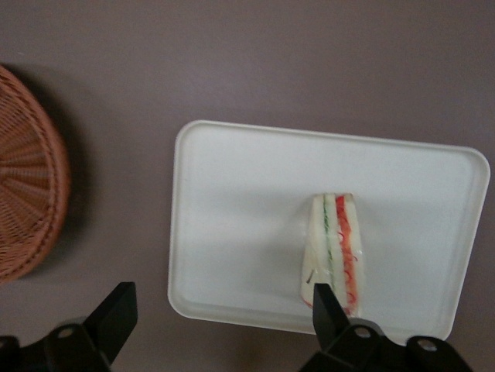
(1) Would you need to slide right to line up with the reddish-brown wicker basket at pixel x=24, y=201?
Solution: Nope.
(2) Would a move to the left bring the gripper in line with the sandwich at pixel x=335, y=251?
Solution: Nope.
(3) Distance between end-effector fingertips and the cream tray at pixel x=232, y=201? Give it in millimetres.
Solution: 225 mm.
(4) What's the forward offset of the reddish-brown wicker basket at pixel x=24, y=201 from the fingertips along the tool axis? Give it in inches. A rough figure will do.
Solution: 9 in.
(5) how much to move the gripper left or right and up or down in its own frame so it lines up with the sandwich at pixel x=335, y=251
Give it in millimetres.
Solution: Right by 108 mm and down by 43 mm.
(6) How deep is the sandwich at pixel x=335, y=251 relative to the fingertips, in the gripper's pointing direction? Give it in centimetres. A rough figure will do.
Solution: 16 cm.
